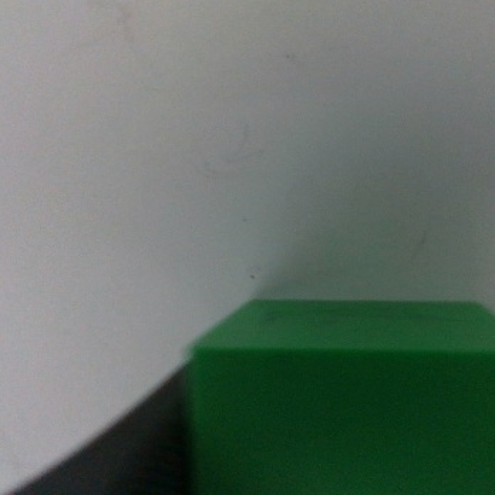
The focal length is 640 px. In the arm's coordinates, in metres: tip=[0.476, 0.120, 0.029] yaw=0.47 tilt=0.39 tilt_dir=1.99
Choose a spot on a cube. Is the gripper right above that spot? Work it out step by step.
Cube: at (364, 396)
Going straight down, the gripper lands at: (383, 415)
Offset right in the picture ≈ -0.004 m
Offset up in the picture ≈ 0.011 m
Picture right, in the arm's axes = (cos(yaw), sin(yaw)) = (cos(0.47), sin(0.47)) = (0.892, 0.453)
Picture up, in the arm's axes = (-sin(yaw), cos(yaw)) = (-0.453, 0.892)
Move = offset right · picture right + offset up · picture up = -0.004 · (0.892, 0.453) + 0.011 · (-0.453, 0.892) = (-0.009, 0.008) m
New position = tip + move = (0.476, 0.120) + (-0.009, 0.008) = (0.467, 0.128) m
Length of the move = √((-0.009)² + 0.008²) = 0.012 m
Lined up (within 0.02 m)? 0.012 < 0.02, so yes
